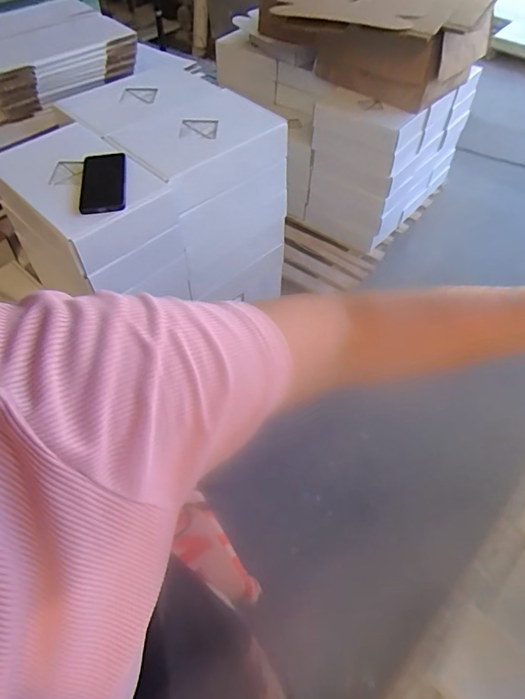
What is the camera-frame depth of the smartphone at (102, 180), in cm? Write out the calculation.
Opposite edges: (102, 154), (102, 214)
True size parallel to the image plane ≈ 10.8 cm
Size in the image = 214 - 154 = 60 px
Focal length ≈ 460 px
Depth = focal length × true size / size in the image = 460 × 10.8 / 60 = 82.8 cm
